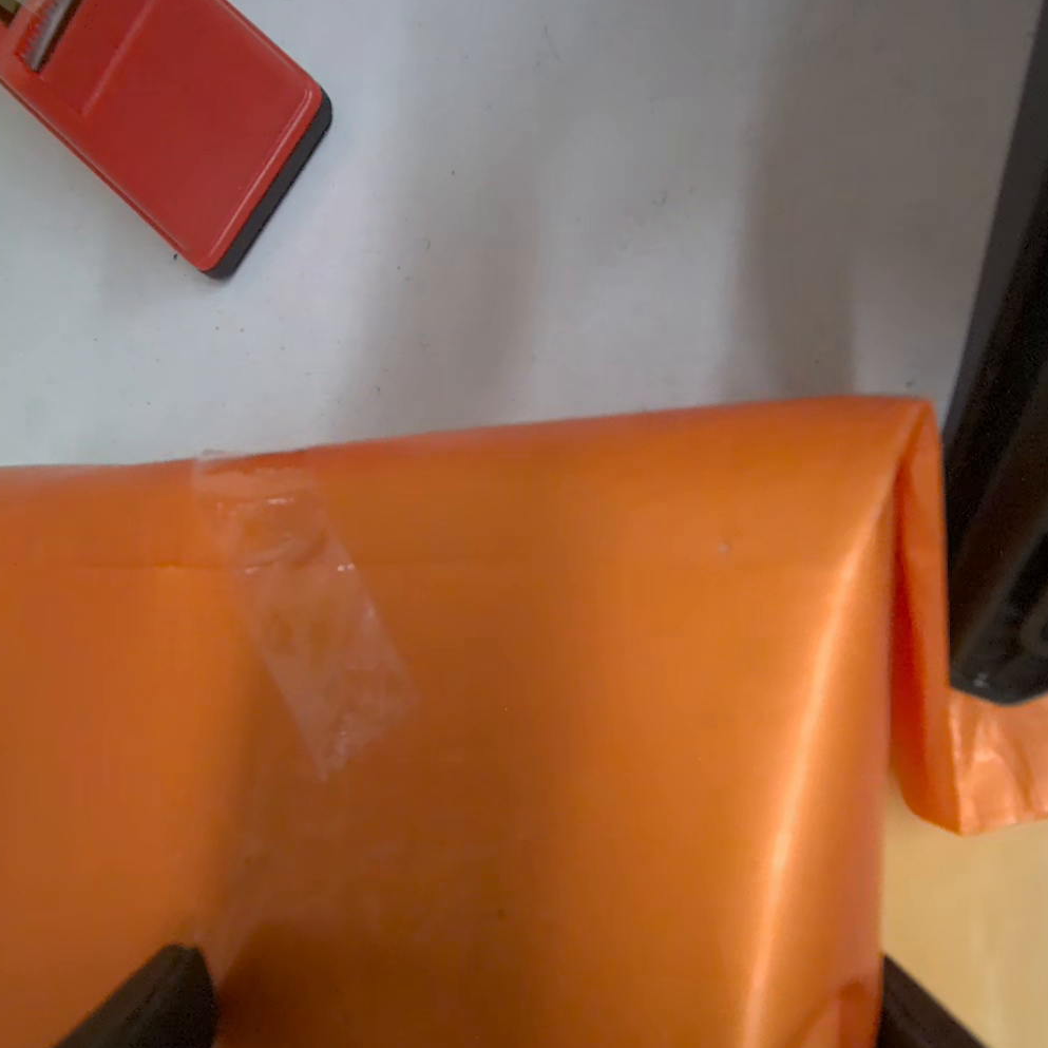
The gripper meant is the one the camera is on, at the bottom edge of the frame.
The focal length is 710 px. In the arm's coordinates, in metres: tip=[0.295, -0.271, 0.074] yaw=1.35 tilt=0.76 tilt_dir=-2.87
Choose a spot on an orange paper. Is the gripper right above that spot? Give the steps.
Orange paper: pixel (458, 724)
Going straight down, the gripper lands at: (522, 1003)
Gap right in the image ≈ -0.001 m
Gap up in the image ≈ 0.035 m
Image right, in the arm's axes = (cos(yaw), sin(yaw)) = (cos(1.35), sin(1.35)) = (0.219, 0.976)
Image up, in the arm's axes = (-sin(yaw), cos(yaw)) = (-0.976, 0.219)
Move = gap right × image right + gap up × image up = -0.001 × (0.219, 0.976) + 0.035 × (-0.976, 0.219) = (-0.034, 0.007) m
Target = tip + move = (0.295, -0.271) + (-0.034, 0.007) = (0.261, -0.264) m
Length of the move = √((-0.034)² + 0.007²) = 0.035 m
Lined up (within 0.02 m)? 0.035 ≥ 0.02, so no
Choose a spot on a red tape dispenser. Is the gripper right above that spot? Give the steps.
Red tape dispenser: pixel (120, 48)
Going straight down, the gripper lands at: (522, 1003)
Gap right in the image ≈ -0.104 m
Gap up in the image ≈ 0.186 m
Image right, in the arm's axes = (cos(yaw), sin(yaw)) = (cos(1.35), sin(1.35)) = (0.219, 0.976)
Image up, in the arm's axes = (-sin(yaw), cos(yaw)) = (-0.976, 0.219)
Move = gap right × image right + gap up × image up = -0.104 × (0.219, 0.976) + 0.186 × (-0.976, 0.219) = (-0.204, -0.061) m
Target = tip + move = (0.295, -0.271) + (-0.204, -0.061) = (0.091, -0.332) m
Length of the move = √((-0.204)² + (-0.061)²) = 0.213 m
Lined up (within 0.02 m)? 0.213 ≥ 0.02, so no
